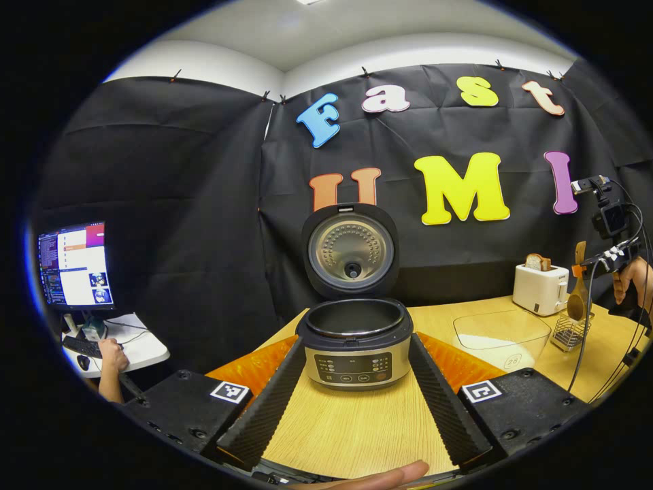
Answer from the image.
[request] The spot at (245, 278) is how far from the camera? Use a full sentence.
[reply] The spot at (245, 278) has a depth from the camera of 92.4 centimetres.
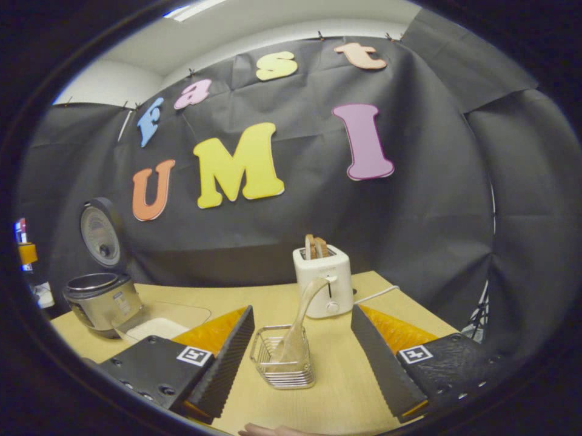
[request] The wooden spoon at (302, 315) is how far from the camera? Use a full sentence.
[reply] The wooden spoon at (302, 315) has a depth from the camera of 23.8 centimetres.
